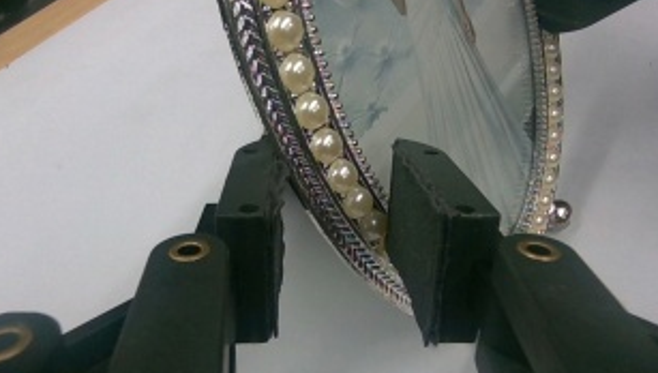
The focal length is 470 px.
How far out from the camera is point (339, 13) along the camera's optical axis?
0.11 meters

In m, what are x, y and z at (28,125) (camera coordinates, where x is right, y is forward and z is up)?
(-0.183, 0.275, 0.037)

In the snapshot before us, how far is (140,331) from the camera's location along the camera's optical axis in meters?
0.06

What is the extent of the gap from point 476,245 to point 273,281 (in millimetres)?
37

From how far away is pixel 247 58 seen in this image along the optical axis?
9.1cm

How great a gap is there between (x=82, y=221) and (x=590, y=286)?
0.22 m

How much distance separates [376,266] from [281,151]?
35 millimetres

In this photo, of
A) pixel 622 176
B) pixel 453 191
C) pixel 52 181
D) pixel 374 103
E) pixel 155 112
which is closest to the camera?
pixel 453 191

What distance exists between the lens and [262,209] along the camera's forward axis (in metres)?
0.08

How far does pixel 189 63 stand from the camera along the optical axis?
0.30 m

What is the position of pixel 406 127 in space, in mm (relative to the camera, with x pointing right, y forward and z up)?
(20, 125, 16)

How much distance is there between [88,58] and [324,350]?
0.880 ft

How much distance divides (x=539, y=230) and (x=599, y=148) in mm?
73

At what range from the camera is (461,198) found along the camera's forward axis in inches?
3.39

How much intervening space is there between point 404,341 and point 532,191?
7.1cm

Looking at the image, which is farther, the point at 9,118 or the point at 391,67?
the point at 9,118

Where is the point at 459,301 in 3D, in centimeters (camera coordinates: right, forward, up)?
(2.4, 8.6, -2.1)

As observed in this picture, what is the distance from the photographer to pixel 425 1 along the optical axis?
132 mm

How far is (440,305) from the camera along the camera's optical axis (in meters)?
0.09

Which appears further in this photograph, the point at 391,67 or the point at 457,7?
the point at 457,7

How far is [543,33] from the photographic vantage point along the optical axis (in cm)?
16.8

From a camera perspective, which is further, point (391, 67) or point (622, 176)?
point (622, 176)

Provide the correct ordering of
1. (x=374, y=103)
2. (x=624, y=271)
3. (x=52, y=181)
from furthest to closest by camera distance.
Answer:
(x=52, y=181) > (x=624, y=271) > (x=374, y=103)
